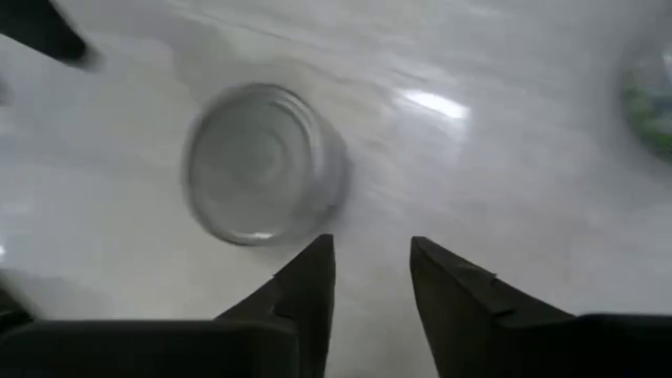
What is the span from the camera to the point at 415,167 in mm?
181

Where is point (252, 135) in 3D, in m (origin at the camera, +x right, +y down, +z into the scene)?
(-0.048, -0.030, 0.187)

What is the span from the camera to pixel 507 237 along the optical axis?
16.4 cm

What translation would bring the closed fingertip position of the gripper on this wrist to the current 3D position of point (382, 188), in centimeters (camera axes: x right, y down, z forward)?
(1.3, -1.9, 7.6)

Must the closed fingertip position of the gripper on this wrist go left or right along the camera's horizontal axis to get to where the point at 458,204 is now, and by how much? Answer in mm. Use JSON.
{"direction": "right", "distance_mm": 50}

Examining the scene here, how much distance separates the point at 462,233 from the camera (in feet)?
0.56

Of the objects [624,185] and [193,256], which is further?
[193,256]

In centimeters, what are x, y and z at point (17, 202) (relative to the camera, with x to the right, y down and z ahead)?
(-27.1, 1.0, 28.2)

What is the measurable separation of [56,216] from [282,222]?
214 millimetres

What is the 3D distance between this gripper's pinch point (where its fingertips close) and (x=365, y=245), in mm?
77

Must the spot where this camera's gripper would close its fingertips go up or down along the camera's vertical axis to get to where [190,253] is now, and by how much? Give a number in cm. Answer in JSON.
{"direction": "down", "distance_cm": 2.3}

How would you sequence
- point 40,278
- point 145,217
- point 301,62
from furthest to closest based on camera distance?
point 40,278
point 145,217
point 301,62

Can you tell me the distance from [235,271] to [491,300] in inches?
6.89

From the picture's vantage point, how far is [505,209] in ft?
0.54

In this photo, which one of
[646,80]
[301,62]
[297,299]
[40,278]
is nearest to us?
[297,299]

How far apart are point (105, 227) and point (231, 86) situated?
0.14 metres

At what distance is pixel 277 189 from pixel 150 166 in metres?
0.12

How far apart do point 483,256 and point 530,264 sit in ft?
0.07

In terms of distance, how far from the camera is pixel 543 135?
163 mm

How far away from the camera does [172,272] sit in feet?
0.74

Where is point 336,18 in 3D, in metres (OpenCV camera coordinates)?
(-0.002, -0.104, 0.205)

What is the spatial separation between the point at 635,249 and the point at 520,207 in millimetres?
49

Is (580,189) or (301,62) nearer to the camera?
(580,189)

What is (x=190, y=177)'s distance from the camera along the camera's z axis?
7.71 inches

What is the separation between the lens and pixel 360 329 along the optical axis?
0.596 feet

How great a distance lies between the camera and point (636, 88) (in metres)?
0.14
